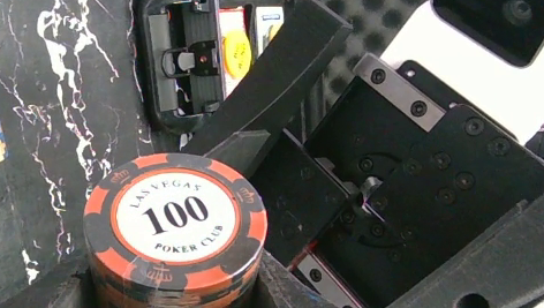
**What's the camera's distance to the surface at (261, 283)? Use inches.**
Maybe 4.4 in.

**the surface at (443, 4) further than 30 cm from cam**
Nope.

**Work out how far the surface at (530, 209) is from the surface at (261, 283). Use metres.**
Looks like 0.091 m.

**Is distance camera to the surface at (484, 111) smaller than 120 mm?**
Nope.

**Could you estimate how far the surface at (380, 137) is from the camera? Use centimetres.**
Approximately 20.1 cm.

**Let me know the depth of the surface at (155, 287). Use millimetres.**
Somewhere near 91 mm.

